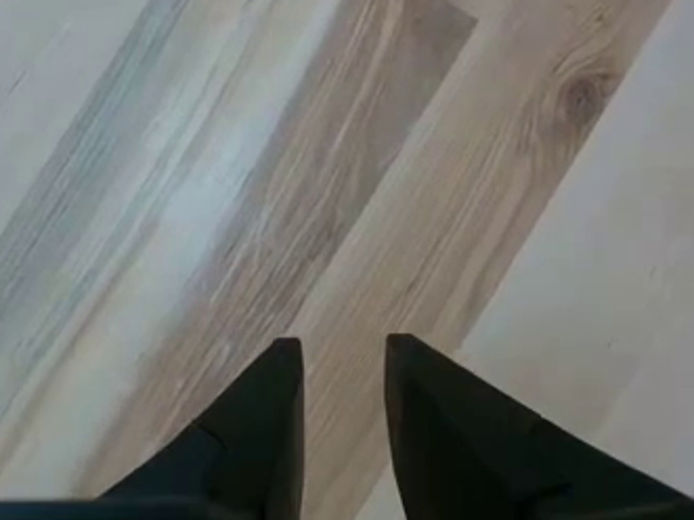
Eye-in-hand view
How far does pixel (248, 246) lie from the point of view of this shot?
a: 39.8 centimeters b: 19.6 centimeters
b: 19.6 centimeters
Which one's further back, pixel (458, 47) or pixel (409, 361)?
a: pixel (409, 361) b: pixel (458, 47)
b: pixel (458, 47)
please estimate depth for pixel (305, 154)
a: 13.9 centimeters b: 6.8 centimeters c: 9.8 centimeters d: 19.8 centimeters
d: 19.8 centimeters
